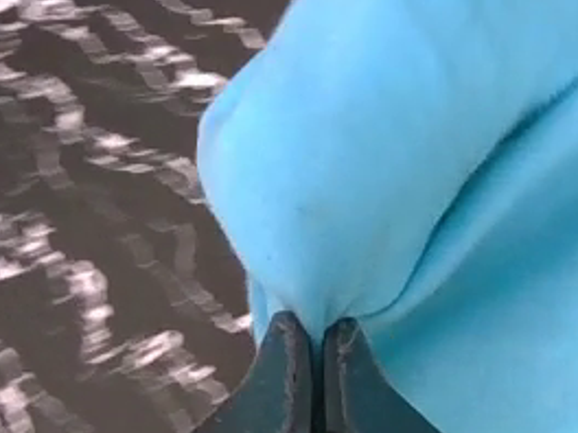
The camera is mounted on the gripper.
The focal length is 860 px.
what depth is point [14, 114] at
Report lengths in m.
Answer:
0.591 m
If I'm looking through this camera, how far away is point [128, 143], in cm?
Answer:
54.5 cm
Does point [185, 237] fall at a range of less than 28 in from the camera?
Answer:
yes
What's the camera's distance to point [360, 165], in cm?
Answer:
16.2 cm
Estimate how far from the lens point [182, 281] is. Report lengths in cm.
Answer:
52.4 cm
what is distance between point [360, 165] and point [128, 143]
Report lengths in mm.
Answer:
402 mm
